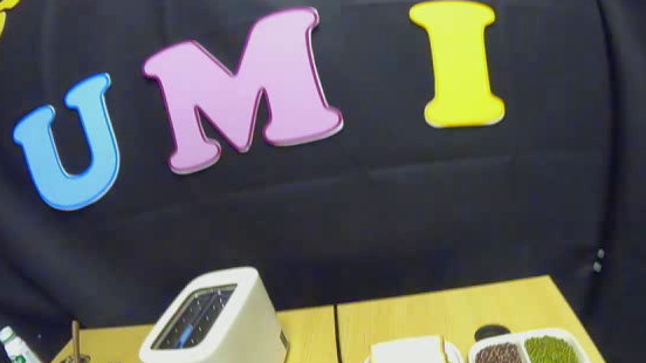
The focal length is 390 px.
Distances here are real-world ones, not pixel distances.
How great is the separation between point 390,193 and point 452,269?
0.241 metres

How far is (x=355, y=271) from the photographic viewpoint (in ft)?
2.584

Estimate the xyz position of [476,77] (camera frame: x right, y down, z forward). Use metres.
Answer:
(0.278, -0.241, 0.665)

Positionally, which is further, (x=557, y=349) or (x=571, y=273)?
(x=571, y=273)

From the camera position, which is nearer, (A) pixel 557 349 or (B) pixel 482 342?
(A) pixel 557 349

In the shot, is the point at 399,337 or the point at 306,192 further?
the point at 306,192

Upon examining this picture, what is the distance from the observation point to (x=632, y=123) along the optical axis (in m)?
0.587

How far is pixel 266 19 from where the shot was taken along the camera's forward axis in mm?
672

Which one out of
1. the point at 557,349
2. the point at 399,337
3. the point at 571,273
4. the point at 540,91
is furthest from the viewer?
the point at 571,273

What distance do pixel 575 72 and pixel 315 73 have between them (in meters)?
0.518

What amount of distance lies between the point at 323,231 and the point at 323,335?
0.257m

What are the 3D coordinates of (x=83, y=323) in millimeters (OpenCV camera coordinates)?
(-725, 398, 875)

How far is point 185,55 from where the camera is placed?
696mm

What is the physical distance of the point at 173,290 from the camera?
2.742ft

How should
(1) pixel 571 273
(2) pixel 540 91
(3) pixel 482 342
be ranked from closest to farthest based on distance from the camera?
(3) pixel 482 342 < (2) pixel 540 91 < (1) pixel 571 273

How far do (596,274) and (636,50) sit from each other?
63.4cm

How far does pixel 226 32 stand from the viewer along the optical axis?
68.2 cm

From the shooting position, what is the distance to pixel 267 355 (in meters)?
0.475

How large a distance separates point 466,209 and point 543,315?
31.3 centimetres

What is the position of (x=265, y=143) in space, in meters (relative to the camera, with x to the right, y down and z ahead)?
(-0.112, -0.087, 0.732)

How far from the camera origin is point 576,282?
750mm

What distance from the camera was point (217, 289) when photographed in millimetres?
522

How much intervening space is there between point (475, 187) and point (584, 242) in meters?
0.326
